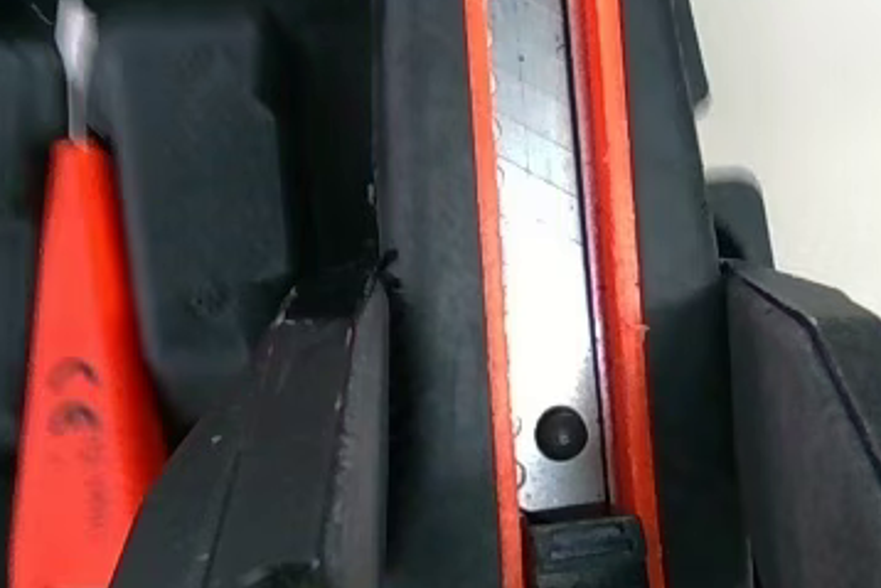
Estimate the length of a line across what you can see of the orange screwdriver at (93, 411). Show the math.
True size ≈ 1.4 cm
Edge pixels: (25, 406), (155, 417)
Apparent size = √((155 - 25)² + (417 - 406)²) = 130 px
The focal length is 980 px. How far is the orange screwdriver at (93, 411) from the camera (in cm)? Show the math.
Distance = focal length · true size / apparent size = 980 · 1.4 / 130 = 10.6 cm
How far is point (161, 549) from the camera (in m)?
0.063
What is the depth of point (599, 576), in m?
0.092
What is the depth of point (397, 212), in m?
0.099
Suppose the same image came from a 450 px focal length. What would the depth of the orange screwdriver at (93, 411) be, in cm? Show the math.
Distance = focal length · true size / apparent size = 450 · 1.4 / 130 = 4.8 cm
